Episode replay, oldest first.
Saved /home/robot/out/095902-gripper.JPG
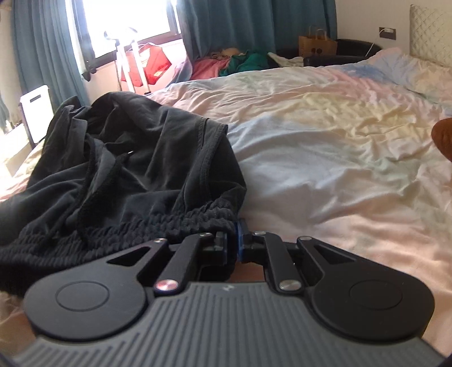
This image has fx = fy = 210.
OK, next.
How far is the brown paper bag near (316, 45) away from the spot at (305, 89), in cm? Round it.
120

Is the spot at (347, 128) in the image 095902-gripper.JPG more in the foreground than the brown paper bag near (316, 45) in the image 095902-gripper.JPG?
Yes.

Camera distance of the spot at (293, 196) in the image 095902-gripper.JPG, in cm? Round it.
22

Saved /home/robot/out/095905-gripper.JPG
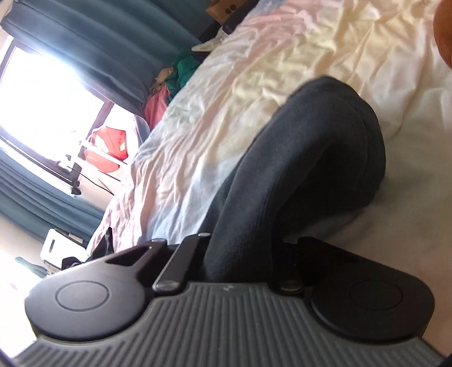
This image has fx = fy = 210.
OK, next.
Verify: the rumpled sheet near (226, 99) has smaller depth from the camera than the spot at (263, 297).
No.

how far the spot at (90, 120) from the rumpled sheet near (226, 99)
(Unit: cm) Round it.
172

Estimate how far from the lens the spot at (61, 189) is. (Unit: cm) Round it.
148

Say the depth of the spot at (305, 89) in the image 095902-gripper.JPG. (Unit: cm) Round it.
54

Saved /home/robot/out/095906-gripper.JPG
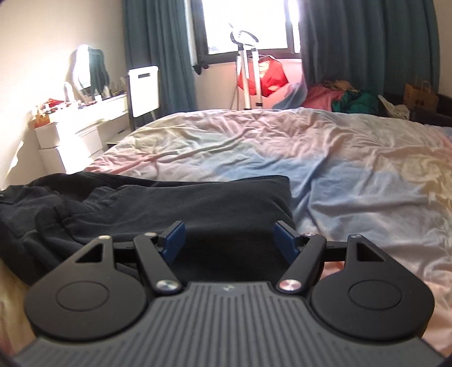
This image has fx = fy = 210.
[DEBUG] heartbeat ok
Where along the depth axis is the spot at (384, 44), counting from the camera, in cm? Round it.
110

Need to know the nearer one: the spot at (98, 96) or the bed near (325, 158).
bed near (325, 158)

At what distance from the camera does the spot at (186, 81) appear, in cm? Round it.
183

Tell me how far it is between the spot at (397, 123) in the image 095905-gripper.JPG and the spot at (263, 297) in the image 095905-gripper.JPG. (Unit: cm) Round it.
17

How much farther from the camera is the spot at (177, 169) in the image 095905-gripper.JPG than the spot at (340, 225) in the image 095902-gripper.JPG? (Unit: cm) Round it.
19

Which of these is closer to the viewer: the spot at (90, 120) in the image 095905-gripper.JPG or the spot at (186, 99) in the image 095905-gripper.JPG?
spot at (186, 99) in the image 095905-gripper.JPG

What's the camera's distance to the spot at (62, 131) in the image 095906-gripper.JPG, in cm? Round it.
100

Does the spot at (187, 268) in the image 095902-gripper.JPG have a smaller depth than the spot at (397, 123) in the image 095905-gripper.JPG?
Yes.

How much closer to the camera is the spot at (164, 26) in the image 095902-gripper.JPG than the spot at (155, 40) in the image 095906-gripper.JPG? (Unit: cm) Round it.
24

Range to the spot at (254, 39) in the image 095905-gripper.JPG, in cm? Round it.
43

